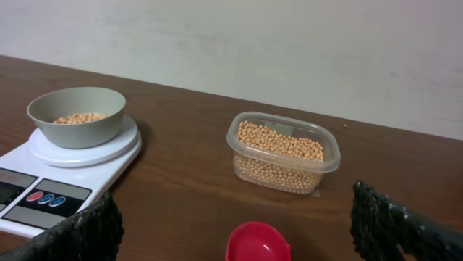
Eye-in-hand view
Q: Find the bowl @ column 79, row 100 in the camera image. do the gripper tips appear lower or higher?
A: lower
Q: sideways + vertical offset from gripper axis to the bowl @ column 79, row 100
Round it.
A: left by 24 centimeters / down by 4 centimeters
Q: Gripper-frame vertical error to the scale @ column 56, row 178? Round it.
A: down by 10 centimeters
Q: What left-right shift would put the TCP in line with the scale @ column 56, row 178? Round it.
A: left by 21 centimeters
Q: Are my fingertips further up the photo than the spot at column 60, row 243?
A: yes
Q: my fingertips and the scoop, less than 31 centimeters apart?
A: yes
